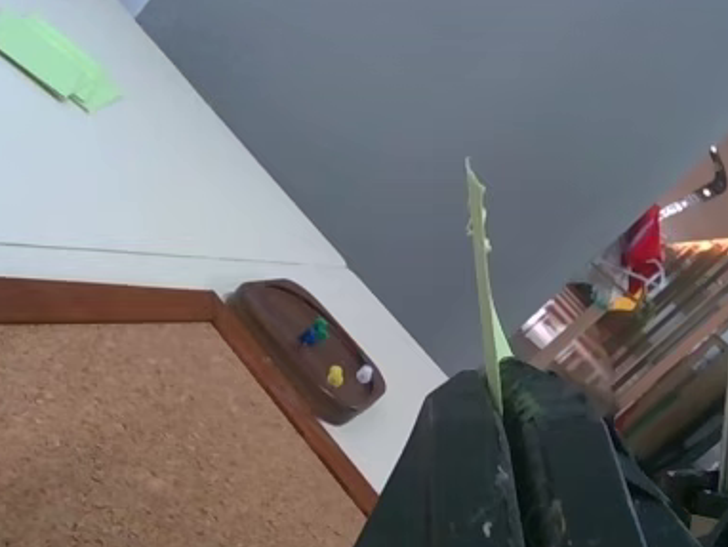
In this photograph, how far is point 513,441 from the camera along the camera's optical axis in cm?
7.2

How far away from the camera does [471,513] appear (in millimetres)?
61

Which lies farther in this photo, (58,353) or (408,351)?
(408,351)

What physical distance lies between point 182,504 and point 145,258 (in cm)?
17.9

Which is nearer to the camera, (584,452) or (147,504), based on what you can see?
(584,452)

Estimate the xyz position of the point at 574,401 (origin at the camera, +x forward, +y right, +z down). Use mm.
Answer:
(76, 22, 13)

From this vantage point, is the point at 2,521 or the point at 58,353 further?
the point at 58,353

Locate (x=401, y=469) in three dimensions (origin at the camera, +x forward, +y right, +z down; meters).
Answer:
(0.071, 0.004, 0.019)

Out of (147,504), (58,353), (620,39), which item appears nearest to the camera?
(147,504)

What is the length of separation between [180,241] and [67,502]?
245mm

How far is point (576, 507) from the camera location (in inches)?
2.39

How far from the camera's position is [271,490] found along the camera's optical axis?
26.3 cm

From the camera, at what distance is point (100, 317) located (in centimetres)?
27.0

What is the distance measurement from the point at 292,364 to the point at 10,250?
5.43 inches

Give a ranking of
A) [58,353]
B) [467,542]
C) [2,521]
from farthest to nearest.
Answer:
[58,353] > [2,521] > [467,542]

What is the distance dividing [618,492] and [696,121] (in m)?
0.894

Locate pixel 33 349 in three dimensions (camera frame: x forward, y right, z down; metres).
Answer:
(0.231, -0.098, 0.023)

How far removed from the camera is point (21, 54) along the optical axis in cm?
45.2

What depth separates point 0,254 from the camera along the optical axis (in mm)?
285

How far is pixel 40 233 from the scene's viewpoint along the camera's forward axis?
31.9 cm

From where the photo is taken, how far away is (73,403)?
0.224m

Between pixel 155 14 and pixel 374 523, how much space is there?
968 mm

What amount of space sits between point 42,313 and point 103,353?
23mm
